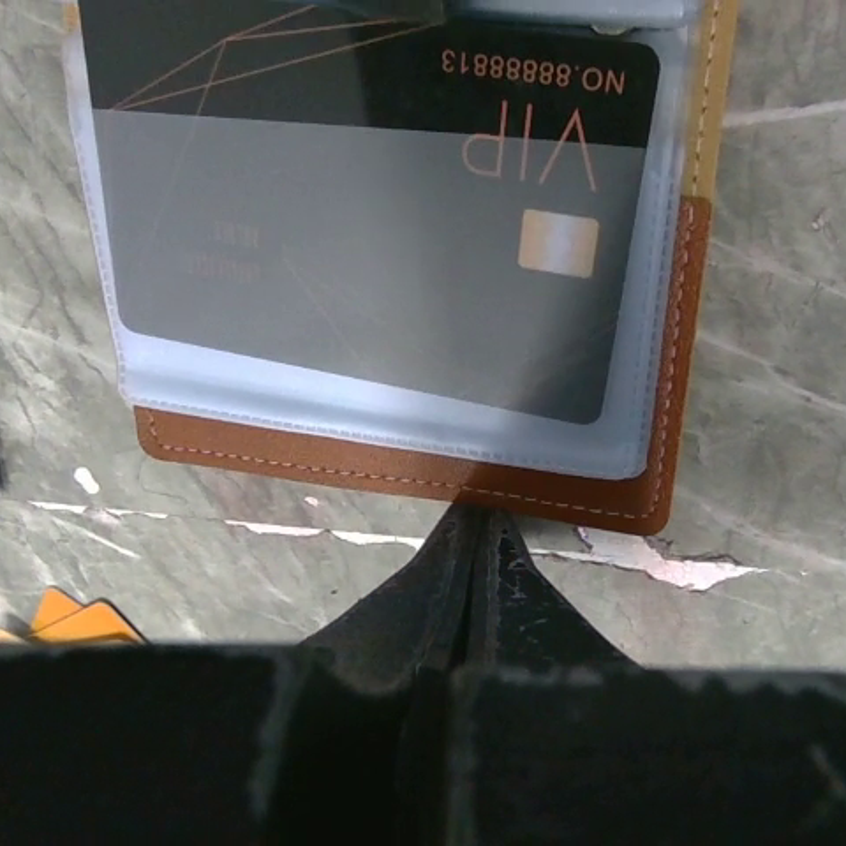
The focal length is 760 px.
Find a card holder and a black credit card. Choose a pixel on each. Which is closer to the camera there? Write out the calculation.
Card holder: at (614, 494), depth ≈ 13.3 cm
Black credit card: at (376, 171), depth ≈ 11.1 cm
Comparison: 11.1 < 13.3
Closer: black credit card
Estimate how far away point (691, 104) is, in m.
0.101
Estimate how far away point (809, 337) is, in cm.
11.8
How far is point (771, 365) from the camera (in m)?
0.122
